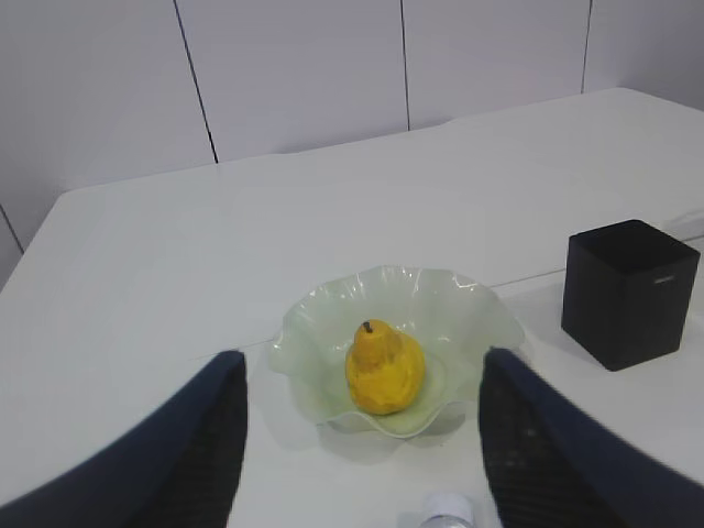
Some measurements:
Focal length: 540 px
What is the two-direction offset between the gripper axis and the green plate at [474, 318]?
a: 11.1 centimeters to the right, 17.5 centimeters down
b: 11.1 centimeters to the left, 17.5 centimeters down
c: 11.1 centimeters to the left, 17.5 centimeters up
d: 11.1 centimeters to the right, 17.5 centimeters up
a
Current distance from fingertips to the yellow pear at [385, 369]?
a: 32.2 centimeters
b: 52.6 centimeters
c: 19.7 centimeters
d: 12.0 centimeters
a
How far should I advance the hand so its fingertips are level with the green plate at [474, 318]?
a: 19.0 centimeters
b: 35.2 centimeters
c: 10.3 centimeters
b
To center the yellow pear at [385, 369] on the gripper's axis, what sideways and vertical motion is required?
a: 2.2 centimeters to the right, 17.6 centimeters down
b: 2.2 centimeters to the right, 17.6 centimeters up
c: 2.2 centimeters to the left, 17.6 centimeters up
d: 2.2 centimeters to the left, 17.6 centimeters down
a
